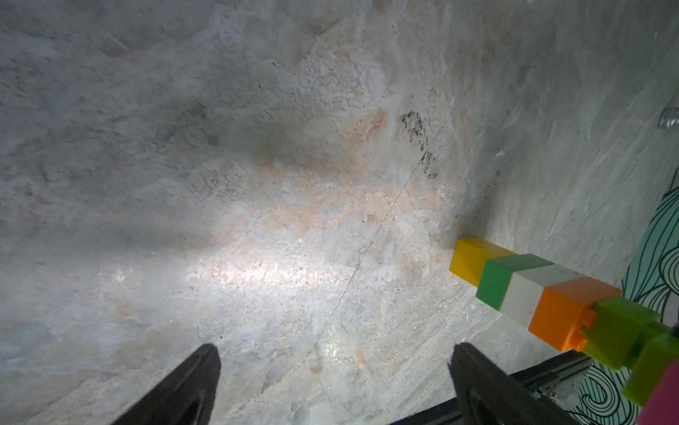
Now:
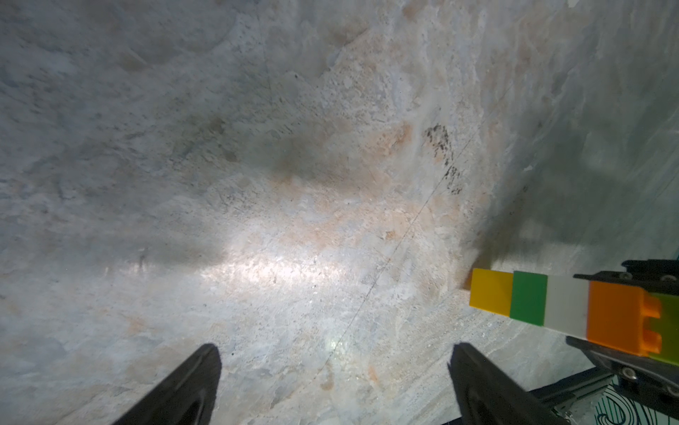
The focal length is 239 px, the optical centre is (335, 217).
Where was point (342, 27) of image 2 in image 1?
[315, 18]
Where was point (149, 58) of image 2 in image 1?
[131, 44]
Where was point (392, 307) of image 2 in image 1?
[377, 290]
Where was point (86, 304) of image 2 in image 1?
[72, 287]
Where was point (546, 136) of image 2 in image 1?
[514, 123]
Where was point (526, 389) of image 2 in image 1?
[511, 371]
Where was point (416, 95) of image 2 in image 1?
[389, 82]
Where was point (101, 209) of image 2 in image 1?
[86, 191]
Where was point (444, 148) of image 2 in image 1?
[418, 133]
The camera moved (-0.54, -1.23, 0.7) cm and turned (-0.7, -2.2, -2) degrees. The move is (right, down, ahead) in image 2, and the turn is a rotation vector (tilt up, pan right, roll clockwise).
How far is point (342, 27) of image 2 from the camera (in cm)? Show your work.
Match in image 1: (315, 18)
Lens distortion: small, but non-square pixels can throw off triangulation
Estimated depth ≈ 11.5 cm
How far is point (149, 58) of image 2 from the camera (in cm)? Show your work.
Match in image 1: (131, 44)
Lens distortion: small, but non-square pixels can throw off triangulation
Estimated depth ≈ 9.2 cm
